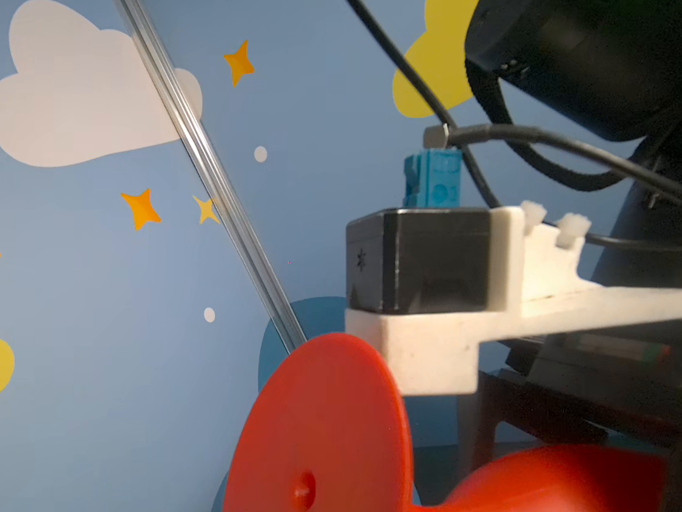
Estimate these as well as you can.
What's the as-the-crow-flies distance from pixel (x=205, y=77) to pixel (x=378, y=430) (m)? 0.759
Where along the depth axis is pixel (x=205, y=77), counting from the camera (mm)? 723
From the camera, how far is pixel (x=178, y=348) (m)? 0.584
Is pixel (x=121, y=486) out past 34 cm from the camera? yes
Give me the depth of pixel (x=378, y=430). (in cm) 7.8
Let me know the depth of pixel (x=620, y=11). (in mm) 139
